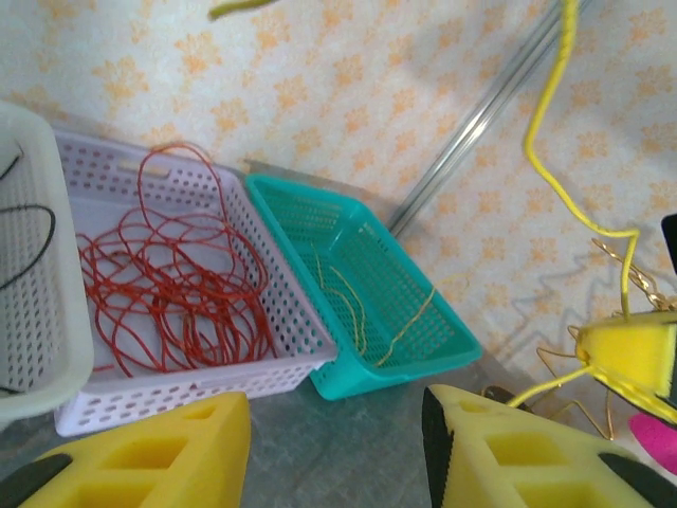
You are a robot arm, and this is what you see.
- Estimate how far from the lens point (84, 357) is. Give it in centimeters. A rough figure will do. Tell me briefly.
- The camera sees point (84, 357) at a depth of 26 centimeters.
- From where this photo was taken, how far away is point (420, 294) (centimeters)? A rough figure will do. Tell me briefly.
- Measured from the camera, point (420, 294) is 65 centimeters away.
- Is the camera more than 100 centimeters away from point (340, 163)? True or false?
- false
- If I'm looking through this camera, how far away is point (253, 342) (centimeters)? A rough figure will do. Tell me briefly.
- In camera coordinates, point (253, 342) has a depth of 49 centimeters.
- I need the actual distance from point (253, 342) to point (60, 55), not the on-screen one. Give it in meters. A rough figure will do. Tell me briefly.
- The distance of point (253, 342) from point (60, 55) is about 0.37 meters.
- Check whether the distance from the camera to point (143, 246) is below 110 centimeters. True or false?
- true
